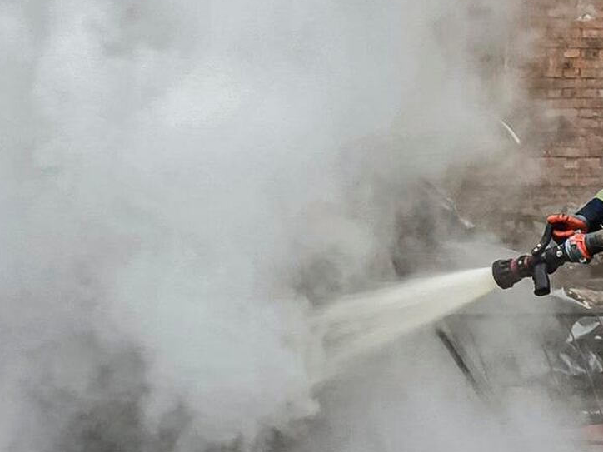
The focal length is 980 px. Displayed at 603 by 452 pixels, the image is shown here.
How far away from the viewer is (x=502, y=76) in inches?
290

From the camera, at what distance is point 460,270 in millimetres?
5082

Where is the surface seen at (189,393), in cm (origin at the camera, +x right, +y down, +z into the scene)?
(-47, 70, 409)

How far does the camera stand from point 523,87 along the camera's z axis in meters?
7.46

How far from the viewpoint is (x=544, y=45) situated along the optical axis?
7.41 meters

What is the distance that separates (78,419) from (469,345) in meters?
1.99

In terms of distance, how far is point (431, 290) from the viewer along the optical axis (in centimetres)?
480

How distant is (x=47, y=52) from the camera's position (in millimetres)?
4583

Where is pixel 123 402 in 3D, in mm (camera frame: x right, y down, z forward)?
(-754, 748, 4155)

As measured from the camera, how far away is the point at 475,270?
4.88m

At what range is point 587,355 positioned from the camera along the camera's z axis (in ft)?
17.4

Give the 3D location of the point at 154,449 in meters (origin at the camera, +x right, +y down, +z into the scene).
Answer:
(-0.62, 0.94, 4.13)

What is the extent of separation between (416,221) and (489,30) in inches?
96.0

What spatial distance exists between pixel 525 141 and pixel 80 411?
4.54 metres

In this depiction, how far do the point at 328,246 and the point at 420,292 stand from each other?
20.4 inches

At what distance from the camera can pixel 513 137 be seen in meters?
7.32
